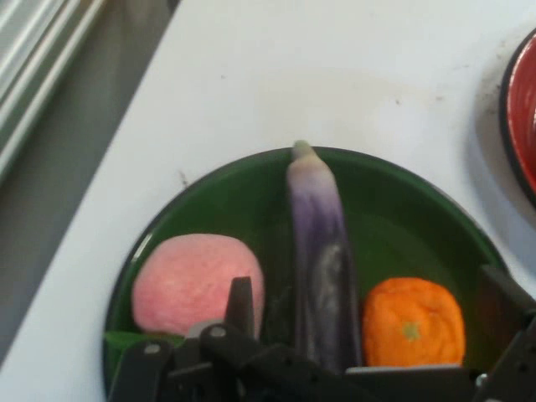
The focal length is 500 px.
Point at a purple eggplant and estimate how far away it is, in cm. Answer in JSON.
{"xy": [319, 250], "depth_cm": 26.4}
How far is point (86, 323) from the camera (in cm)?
30.6
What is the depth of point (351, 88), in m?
0.371
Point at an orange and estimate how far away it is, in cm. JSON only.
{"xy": [413, 322], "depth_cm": 24.5}
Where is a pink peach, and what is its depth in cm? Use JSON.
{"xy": [189, 280], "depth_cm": 24.3}
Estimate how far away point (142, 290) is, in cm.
24.5
